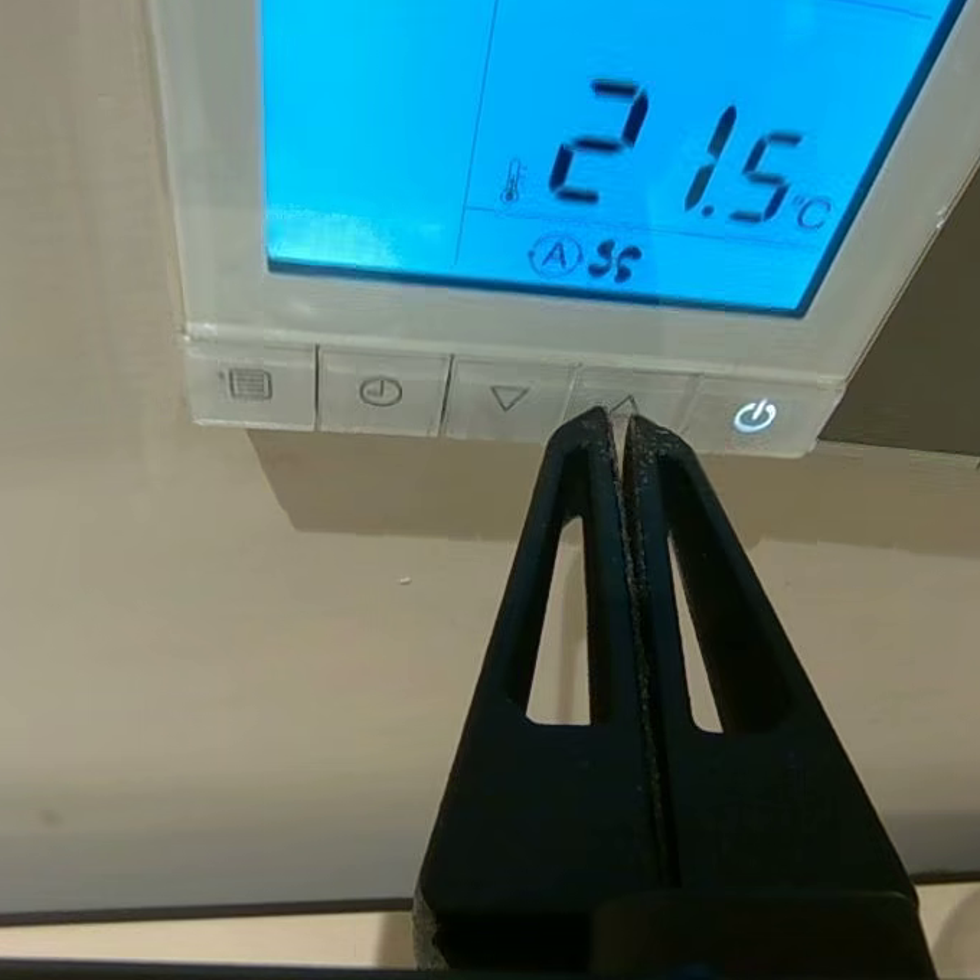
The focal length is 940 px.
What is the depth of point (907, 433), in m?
0.138
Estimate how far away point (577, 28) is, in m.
0.089
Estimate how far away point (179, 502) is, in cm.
15.8
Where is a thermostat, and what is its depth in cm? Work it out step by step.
Location: (569, 167)
Endpoints: (172, 198), (953, 198)
Size in the image = 953 − 172 = 781 px
True size ≈ 8.6 cm
Distance from the camera = focal length × true size ÷ size in the image = 940 × 8.6 ÷ 781 = 10.4 cm
